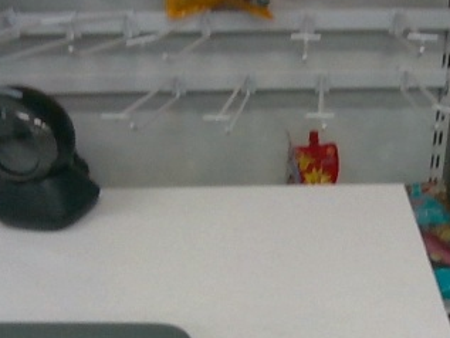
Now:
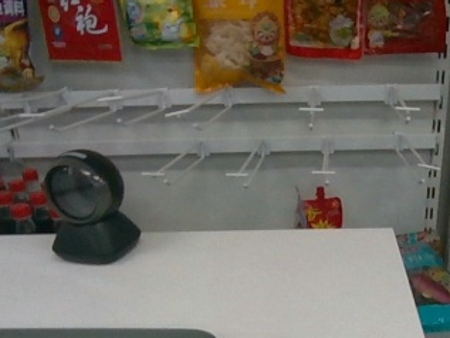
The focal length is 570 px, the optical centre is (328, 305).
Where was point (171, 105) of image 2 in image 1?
[138, 32]
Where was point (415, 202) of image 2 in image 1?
[420, 148]
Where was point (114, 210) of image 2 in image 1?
[63, 163]
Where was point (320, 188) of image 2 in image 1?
[313, 132]
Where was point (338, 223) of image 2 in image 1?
[334, 173]
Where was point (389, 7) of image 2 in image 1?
out of view
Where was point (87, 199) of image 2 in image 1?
[28, 149]
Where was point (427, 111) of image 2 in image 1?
[437, 42]
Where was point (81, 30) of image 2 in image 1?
out of view
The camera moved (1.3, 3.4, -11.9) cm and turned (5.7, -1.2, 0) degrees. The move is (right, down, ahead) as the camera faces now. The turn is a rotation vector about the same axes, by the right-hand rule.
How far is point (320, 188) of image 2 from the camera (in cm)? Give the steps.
Same point in image 1: (313, 132)
Lens distortion: small
Without the rotation = (313, 132) rotated by (-5.7, 1.2, 0) degrees = (325, 192)
Parallax in x = 325 - 320 = 5 px, too small to triangulate
Estimated depth ≈ 118.7 cm
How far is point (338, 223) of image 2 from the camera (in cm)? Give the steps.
Same point in image 1: (334, 173)
Lens distortion: small
Without the rotation = (334, 173) rotated by (-5.7, 1.2, 0) degrees = (346, 232)
Parallax in y = 232 - 223 = 9 px, too small to triangulate
Estimated depth ≈ 120.9 cm
